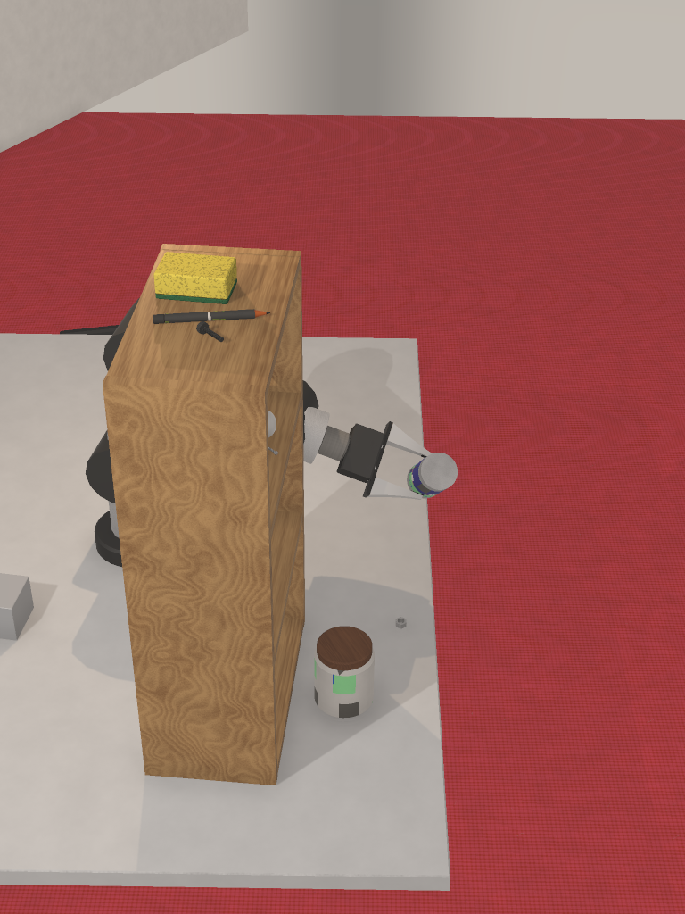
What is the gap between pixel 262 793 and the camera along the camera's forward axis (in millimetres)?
1891

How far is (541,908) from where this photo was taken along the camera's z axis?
2.854 metres

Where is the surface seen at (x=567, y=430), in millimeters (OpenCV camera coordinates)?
(673, -79, 4222)

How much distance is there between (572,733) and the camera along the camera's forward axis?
3.239 m

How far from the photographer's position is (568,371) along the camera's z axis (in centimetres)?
448.7

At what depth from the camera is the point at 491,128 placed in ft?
19.865

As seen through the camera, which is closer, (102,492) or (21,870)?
(21,870)

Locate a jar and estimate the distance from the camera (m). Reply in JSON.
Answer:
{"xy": [343, 671], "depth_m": 1.948}

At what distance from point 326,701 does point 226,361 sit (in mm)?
613

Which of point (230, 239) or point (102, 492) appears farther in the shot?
point (230, 239)

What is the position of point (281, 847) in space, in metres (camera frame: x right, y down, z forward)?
(-0.079, 0.502, 1.820)

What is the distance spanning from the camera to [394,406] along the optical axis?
2.645 metres

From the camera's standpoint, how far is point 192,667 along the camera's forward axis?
1.787 m

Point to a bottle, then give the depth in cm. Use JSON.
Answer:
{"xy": [433, 475], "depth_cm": 204.6}

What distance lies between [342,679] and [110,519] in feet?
1.838

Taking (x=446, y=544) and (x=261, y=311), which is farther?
(x=446, y=544)

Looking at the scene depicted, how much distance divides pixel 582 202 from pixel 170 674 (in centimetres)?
405.7

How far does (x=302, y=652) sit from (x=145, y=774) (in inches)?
12.44

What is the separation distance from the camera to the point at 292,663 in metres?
2.070
